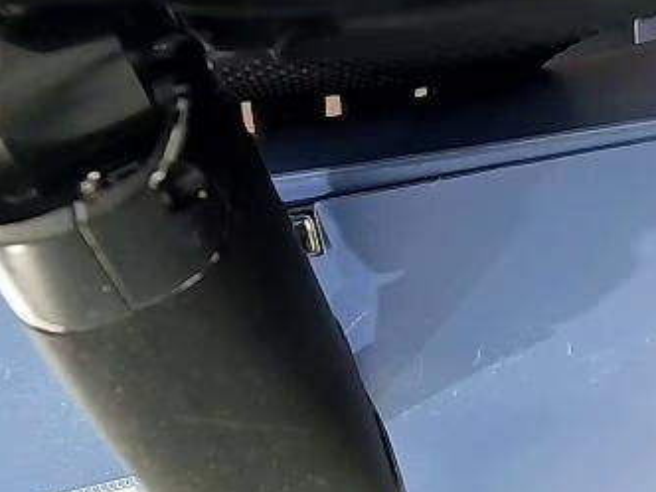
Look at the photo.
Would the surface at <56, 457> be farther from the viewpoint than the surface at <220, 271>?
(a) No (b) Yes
b
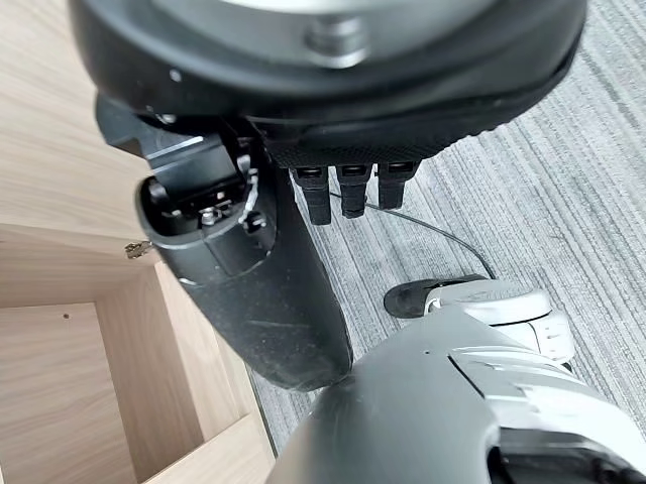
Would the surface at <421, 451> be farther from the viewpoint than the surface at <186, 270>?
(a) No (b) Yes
b
